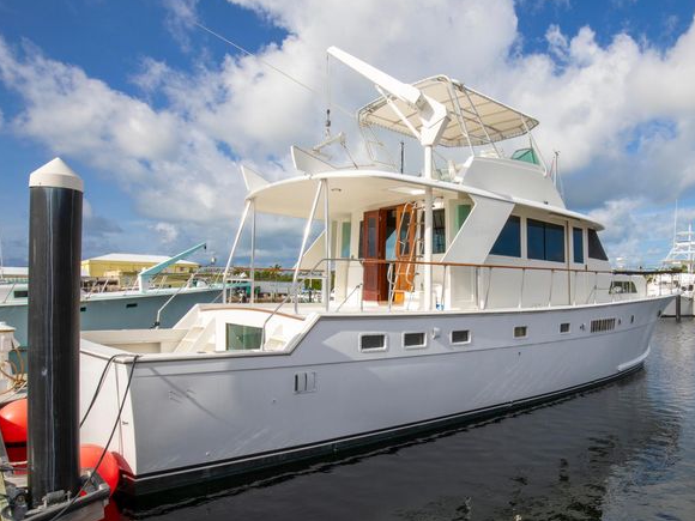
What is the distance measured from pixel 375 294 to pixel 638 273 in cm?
642

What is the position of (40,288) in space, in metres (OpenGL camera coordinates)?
(-2.36, -0.23, -4.30)

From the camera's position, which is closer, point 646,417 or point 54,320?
point 54,320

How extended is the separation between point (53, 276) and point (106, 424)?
9.07 feet

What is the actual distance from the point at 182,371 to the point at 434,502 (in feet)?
10.7

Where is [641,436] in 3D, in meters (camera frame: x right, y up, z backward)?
(5.01, -2.99, -7.69)

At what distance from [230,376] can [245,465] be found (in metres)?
1.26

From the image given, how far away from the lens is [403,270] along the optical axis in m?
9.09

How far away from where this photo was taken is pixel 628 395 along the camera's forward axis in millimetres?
10384

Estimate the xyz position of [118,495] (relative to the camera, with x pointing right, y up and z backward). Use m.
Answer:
(-2.62, -2.75, -6.11)

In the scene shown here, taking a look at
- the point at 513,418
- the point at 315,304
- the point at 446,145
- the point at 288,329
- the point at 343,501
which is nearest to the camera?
the point at 343,501

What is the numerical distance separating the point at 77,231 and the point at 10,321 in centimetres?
1884

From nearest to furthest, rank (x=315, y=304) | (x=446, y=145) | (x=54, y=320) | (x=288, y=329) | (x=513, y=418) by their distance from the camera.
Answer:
(x=54, y=320), (x=288, y=329), (x=513, y=418), (x=315, y=304), (x=446, y=145)

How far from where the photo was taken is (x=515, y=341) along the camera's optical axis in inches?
329

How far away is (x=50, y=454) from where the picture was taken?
14.5 ft

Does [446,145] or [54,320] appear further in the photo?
[446,145]

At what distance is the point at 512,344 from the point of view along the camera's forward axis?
8.32m

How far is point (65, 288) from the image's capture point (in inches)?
170

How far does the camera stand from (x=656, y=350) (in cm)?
1955

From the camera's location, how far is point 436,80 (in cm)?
925

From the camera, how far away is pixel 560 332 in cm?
915

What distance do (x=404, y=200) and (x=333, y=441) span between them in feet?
14.6

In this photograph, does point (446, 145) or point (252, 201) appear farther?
point (446, 145)
